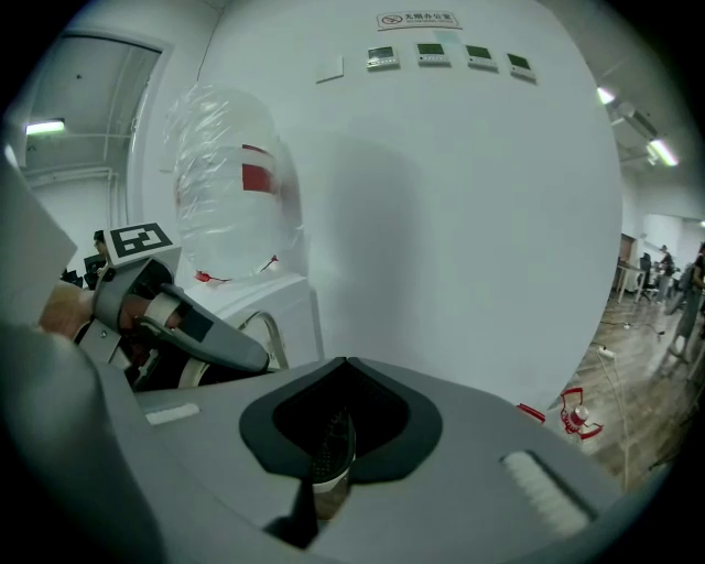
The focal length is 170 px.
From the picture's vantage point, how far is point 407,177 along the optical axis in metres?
0.33

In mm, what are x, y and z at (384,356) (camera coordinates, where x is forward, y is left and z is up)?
(493, -102, -241)

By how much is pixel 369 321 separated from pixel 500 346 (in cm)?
39.8

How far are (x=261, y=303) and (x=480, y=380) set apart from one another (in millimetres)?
675

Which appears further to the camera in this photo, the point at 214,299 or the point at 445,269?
the point at 445,269

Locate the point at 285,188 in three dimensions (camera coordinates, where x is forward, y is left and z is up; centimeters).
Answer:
(42.6, 19.2, 26.3)

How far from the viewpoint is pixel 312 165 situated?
0.39 meters

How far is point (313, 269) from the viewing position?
476 millimetres

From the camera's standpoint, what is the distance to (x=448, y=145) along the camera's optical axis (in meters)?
0.28

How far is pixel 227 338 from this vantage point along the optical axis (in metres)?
0.10

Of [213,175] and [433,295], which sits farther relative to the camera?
[433,295]

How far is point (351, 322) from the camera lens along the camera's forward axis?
490 mm

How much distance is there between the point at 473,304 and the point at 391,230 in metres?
0.28

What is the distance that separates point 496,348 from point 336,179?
64.2 cm

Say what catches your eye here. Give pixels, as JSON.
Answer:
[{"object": "thin strip", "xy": [328, 457]}]

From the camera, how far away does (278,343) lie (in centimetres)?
35.9

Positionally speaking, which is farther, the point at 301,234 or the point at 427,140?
the point at 301,234

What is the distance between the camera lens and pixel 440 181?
1.028 ft
